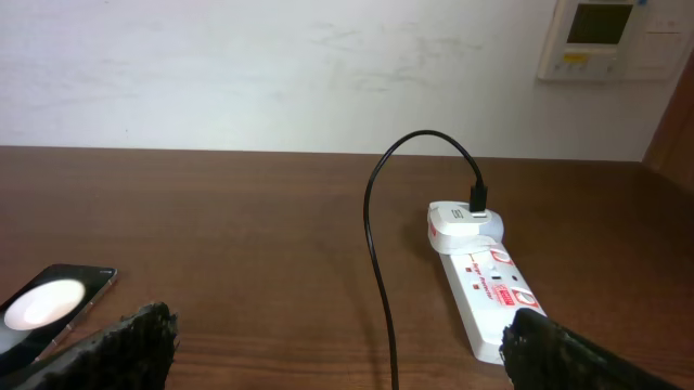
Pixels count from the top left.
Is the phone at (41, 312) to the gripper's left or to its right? left
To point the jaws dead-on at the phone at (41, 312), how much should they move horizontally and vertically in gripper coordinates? left 0.257 metres / down 0.143 metres
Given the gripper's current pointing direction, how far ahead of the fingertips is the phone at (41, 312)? about 0.153 metres
